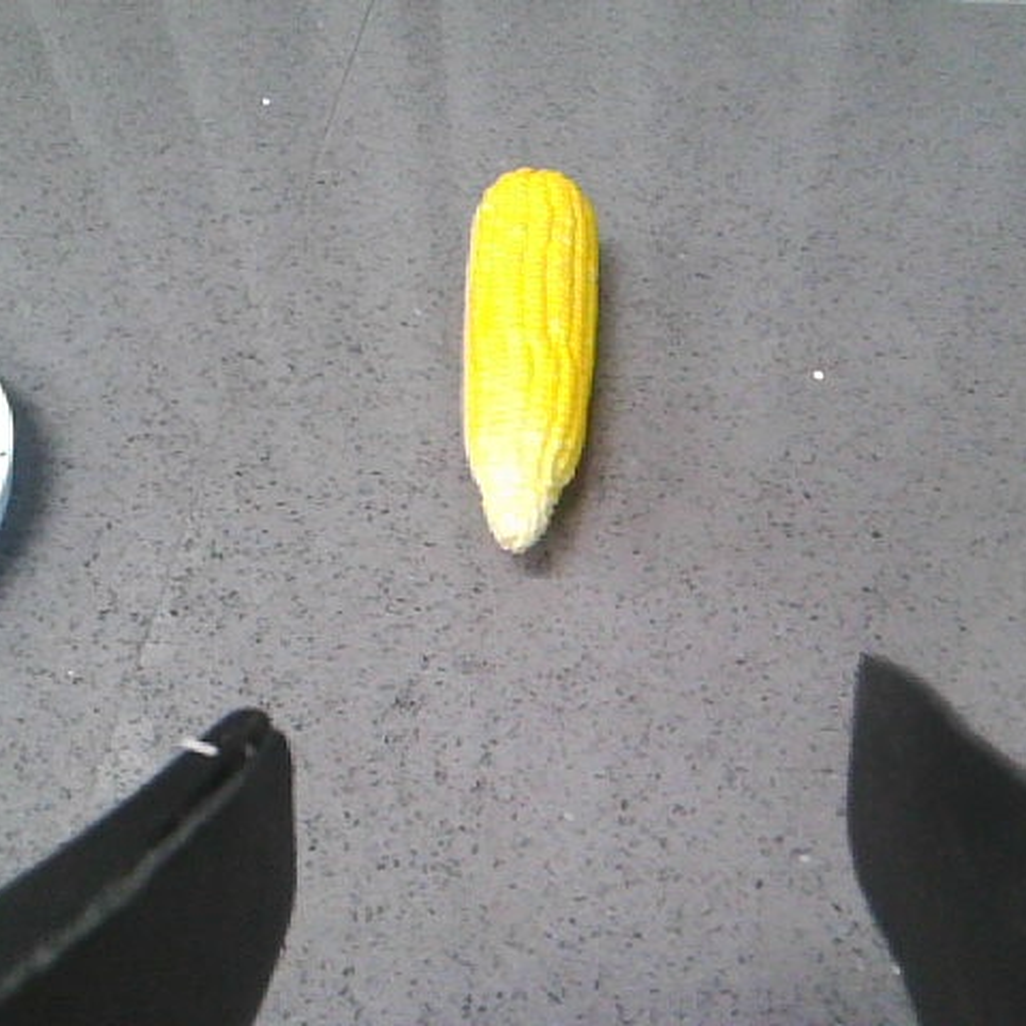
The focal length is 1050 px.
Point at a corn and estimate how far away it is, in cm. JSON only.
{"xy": [533, 240], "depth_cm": 39.7}
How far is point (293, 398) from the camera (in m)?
0.406
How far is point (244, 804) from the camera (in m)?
0.099
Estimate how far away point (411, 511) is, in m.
0.369
